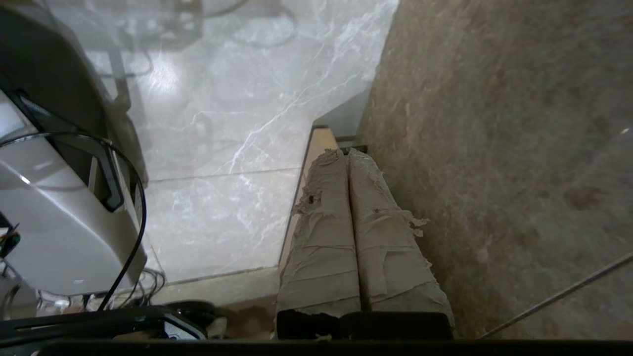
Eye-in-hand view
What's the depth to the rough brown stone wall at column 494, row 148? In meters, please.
0.392 m

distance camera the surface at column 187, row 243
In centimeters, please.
103.0 cm

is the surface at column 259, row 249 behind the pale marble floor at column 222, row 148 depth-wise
Yep

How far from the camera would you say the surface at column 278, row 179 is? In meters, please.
0.892 m

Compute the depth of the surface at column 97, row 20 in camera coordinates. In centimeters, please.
44.4 cm

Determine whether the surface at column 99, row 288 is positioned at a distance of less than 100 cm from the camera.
Yep

